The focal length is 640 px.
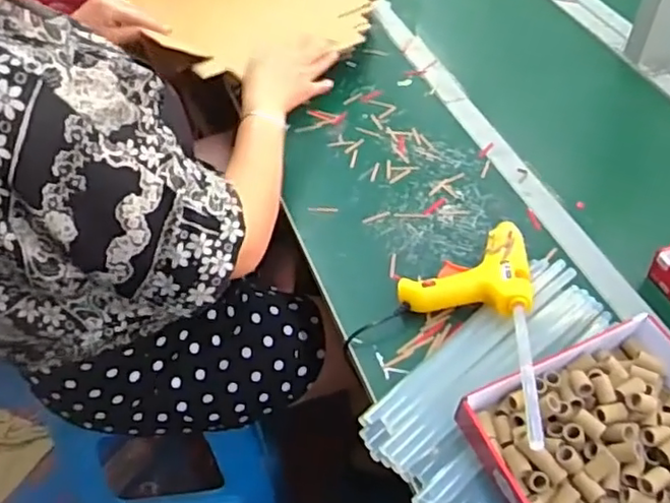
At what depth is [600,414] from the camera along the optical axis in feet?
1.840

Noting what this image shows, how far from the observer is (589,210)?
1.173 metres

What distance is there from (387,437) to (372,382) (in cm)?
7.4

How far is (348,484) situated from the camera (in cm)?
110.5

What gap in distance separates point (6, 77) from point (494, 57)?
1072mm

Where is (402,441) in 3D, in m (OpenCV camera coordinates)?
(0.064, 0.181, 0.597)

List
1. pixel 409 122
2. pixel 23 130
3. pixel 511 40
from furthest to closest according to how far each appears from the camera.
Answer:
pixel 511 40, pixel 409 122, pixel 23 130

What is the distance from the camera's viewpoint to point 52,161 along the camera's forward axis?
1.740 ft

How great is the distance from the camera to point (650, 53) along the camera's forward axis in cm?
103.2

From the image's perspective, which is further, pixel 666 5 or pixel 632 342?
pixel 666 5

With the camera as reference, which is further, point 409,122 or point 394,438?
point 409,122

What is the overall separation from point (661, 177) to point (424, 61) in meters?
0.421

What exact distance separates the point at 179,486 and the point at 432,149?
879 mm

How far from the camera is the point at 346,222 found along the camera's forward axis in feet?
2.723

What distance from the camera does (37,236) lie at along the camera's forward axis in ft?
1.880

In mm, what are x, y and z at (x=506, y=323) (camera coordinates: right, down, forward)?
(182, 76, 666)

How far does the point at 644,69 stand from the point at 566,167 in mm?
242

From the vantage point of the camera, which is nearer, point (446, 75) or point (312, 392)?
point (312, 392)

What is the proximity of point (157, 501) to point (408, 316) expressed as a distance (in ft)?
2.252

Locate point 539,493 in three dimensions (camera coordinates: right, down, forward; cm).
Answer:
(17.6, 20.8, 53.0)

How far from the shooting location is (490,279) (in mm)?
674

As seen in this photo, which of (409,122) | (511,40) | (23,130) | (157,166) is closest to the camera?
(23,130)

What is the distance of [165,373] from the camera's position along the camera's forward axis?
2.691 ft
